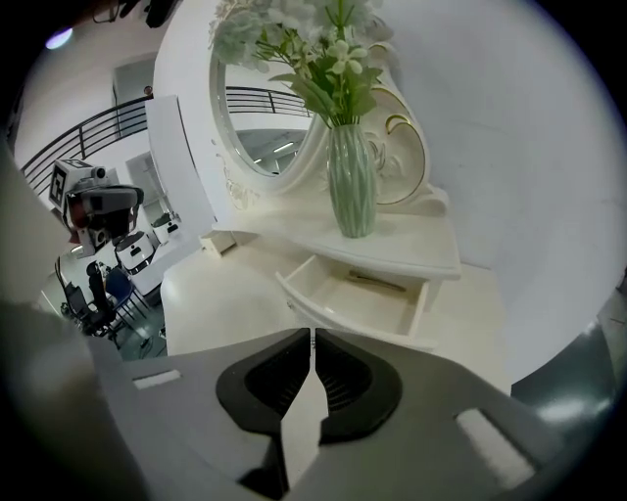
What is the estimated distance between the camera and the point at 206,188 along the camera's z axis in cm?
86.6

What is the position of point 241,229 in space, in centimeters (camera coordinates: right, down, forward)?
(-19.0, -6.5, 36.6)

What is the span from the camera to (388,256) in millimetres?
139

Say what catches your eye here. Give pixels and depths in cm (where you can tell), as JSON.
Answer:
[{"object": "thin pin", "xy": [377, 283], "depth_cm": 21.1}, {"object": "drawer", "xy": [353, 295]}]

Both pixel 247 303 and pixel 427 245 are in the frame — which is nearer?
pixel 427 245

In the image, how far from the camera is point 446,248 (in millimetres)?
125

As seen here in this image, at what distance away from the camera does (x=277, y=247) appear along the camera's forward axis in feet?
1.385

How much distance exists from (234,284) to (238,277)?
0.077ft

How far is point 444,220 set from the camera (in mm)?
171

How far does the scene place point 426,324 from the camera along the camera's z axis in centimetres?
14.7

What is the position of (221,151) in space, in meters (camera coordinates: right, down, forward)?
(-0.329, -0.372, 0.419)

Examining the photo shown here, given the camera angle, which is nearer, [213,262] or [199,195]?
[213,262]

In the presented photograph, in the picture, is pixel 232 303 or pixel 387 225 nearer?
pixel 387 225

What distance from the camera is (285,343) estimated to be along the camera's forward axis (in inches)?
3.23

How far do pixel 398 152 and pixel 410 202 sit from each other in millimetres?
77

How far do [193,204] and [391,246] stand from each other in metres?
1.276

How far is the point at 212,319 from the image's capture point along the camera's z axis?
244mm

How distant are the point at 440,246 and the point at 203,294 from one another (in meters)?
0.471
